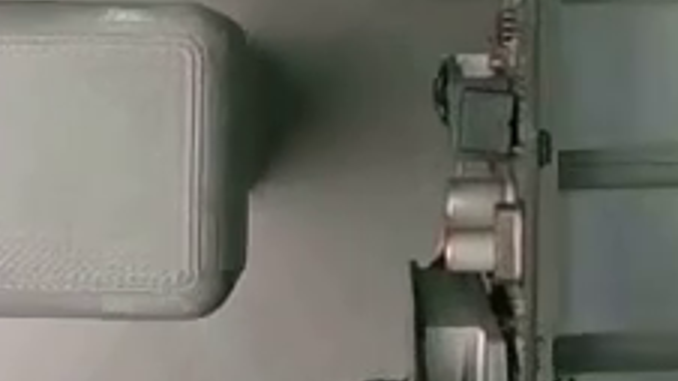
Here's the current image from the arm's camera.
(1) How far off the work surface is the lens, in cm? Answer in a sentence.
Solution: The camera is at 24.9 centimetres.
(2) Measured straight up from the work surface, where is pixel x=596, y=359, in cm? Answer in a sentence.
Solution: It's 0.0 centimetres up.
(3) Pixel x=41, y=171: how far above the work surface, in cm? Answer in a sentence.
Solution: It's 14.2 centimetres up.
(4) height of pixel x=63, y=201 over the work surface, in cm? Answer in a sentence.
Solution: It's 14.2 centimetres up.
